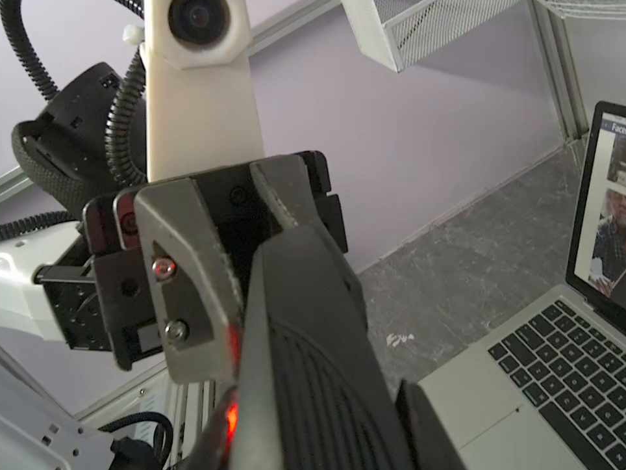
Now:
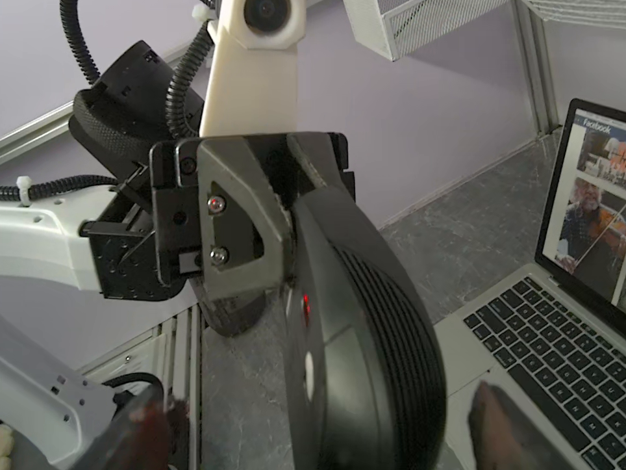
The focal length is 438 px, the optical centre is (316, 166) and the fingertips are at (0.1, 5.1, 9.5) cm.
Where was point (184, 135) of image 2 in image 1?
[129, 180]
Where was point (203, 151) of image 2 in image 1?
[140, 205]
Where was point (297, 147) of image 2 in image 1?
[262, 179]
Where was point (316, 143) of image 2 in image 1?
[285, 170]
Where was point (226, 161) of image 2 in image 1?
[166, 215]
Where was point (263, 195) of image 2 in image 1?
[207, 258]
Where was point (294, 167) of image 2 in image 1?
[260, 205]
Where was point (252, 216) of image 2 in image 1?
[197, 286]
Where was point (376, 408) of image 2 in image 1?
out of view
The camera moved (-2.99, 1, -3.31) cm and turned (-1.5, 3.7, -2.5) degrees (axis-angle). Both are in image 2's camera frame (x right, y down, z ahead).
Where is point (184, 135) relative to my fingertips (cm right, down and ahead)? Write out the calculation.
Same point in image 1: (129, 180)
Lens distortion: small
With the camera's turn undone = (129, 180) rotated by (1.5, -3.7, 2.5) degrees = (94, 160)
Disparity in x = 94 − 184 = -90 px
Pixels from centre = 94 − 316 = -222 px
Depth = (focal length × move right − pixels from centre × move ahead) / disparity = (438 × (-2.99) − (-222) × (-3.31)) / (-90) = (-1309.62 − 734.82) / (-90) = -2044.44 / (-90) = 22.7 cm
Right of the camera = (x − centre x) × depth / focal length = (184 − 316) × 22.7 / 438 = -6.8 cm
Down from the camera = (y − centre y) × depth / focal length = (135 − 166) × 22.7 / 438 = -1.6 cm
From the fingertips = (right, down, depth) − fingertips = (-6.8, -1.6, 22.7) − (0.1, 5.1, 9.5) = (-6.9, -6.7, 13.2) cm
Is that point where the fingertips would close? no
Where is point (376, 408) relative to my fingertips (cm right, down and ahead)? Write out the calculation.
Same point in image 1: out of view, so can't triangulate
Estimated depth ≈ 9.2 cm
Right of the camera ≈ 1.3 cm
Down from the camera ≈ 4.8 cm
From the fingertips = (right, down, depth) − fingertips = (1.3, 4.8, 9.2) − (0.1, 5.1, 9.5) = (1.2, -0.3, -0.3) cm
Is that point where the fingertips would close? yes
